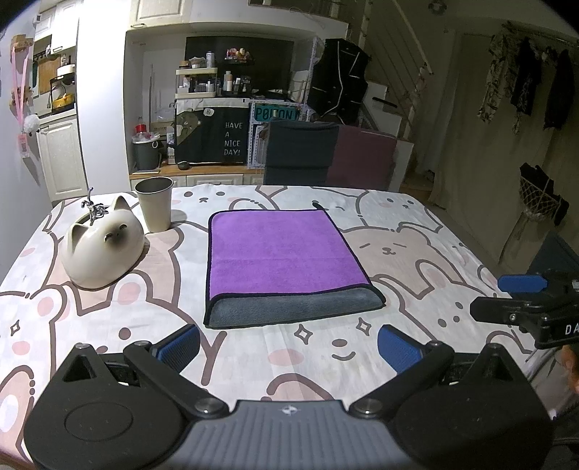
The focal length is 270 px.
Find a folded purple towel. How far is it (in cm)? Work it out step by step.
Position in the image: (282, 260)
Opposite edges: (206, 271), (358, 260)
Size in pixels = √((358 - 206)² + (271 - 260)²) = 152 px
True size ≈ 30.3 cm
Depth = focal length · true size / size in pixels = 270 · 30.3 / 152 = 53.8 cm
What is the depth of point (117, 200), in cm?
41.5
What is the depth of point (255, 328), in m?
0.396
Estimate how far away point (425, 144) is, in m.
2.794
